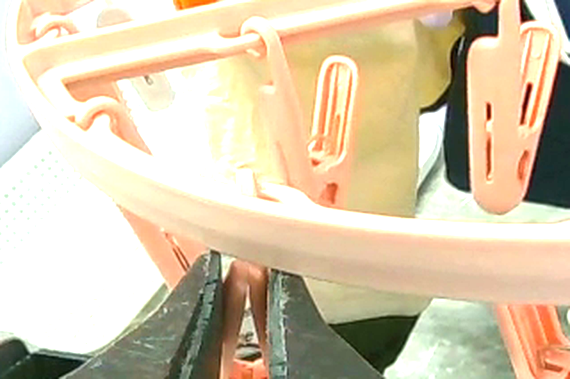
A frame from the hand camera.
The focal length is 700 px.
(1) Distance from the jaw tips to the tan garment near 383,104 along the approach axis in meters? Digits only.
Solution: 0.078
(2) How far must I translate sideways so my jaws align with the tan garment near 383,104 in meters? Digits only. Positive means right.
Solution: 0.039
